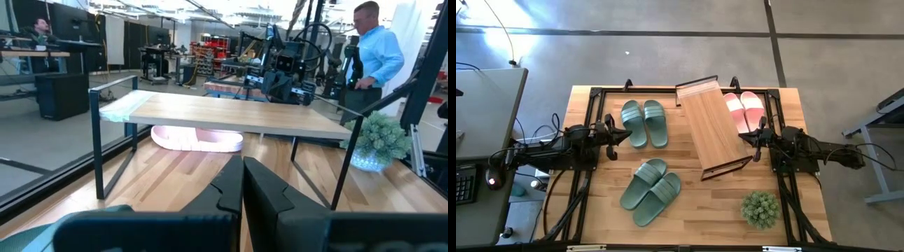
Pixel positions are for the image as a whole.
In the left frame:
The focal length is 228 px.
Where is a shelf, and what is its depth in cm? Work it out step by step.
Location: (231, 115)
Edges: (139, 107), (336, 123)
Size in pixels = sqrt((336 - 139)^2 + (123 - 107)^2) = 198 px
Physical size ≈ 34.4 cm
Distance from the camera = focal length * physical size / size in pixels = 228 * 34.4 / 198 = 39.6 cm
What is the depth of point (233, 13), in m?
4.18
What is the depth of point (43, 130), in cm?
263.6
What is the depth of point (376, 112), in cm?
58.2
